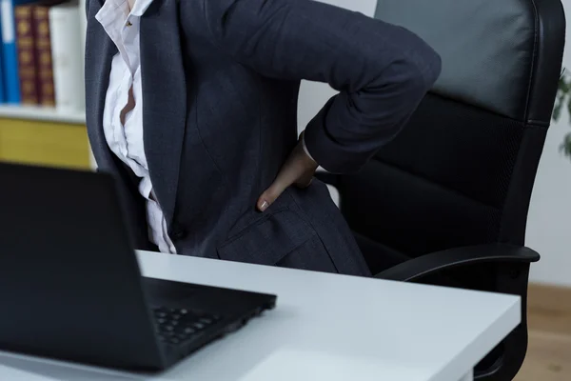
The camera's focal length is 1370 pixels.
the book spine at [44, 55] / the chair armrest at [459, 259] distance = 6 feet
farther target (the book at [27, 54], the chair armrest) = The book
